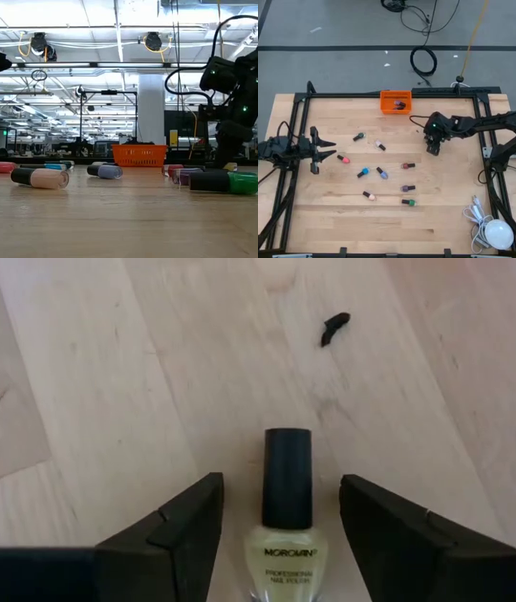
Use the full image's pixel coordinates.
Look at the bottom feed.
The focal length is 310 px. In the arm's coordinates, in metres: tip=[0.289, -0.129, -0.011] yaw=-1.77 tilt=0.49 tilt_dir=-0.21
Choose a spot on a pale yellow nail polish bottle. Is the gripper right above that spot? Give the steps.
Pale yellow nail polish bottle: at (278, 528)
Spot straight below the gripper: (277, 484)
Gap right in the picture ~ -0.002 m
Gap up in the picture ~ -0.012 m
Picture right, in the arm's axes = (cos(yaw), sin(yaw)) = (cos(-1.77), sin(-1.77)) = (-0.198, -0.980)
Picture up, in the arm's axes = (-sin(yaw), cos(yaw)) = (0.980, -0.198)
Move = gap right * picture right + gap up * picture up = -0.002 * (-0.198, -0.980) + (-0.012) * (0.980, -0.198) = (-0.011, 0.004) m
Goal = tip + move = (0.289, -0.129) + (-0.011, 0.004) = (0.278, -0.125) m
Length of the move = sqrt((-0.011)**2 + 0.004**2) = 0.012 m
Lined up (within 0.02 m)? 0.012 < 0.02, so yes
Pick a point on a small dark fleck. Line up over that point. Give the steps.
Small dark fleck: at (333, 328)
Spot straight below the gripper: (277, 484)
Gap right in the picture ~ 0.017 m
Gap up in the picture ~ 0.051 m
Picture right, in the arm's axes = (cos(yaw), sin(yaw)) = (cos(-1.77), sin(-1.77)) = (-0.198, -0.980)
Picture up, in the arm's axes = (-sin(yaw), cos(yaw)) = (0.980, -0.198)
Move = gap right * picture right + gap up * picture up = 0.017 * (-0.198, -0.980) + 0.051 * (0.980, -0.198) = (0.047, -0.027) m
Goal = tip + move = (0.289, -0.129) + (0.047, -0.027) = (0.336, -0.156) m
Length of the move = sqrt(0.047**2 + (-0.027)**2) = 0.054 m
Already lined up (within 0.02 m)? 0.054 >= 0.02, so no
